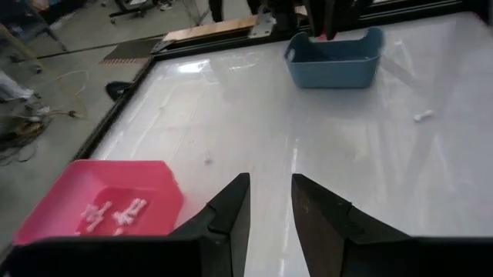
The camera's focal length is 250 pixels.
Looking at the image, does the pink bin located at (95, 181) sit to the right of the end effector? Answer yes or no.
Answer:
no
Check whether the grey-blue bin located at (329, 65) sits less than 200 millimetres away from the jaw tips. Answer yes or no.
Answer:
no
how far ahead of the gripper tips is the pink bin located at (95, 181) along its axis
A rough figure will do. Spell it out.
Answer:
two hundred fifty-seven millimetres
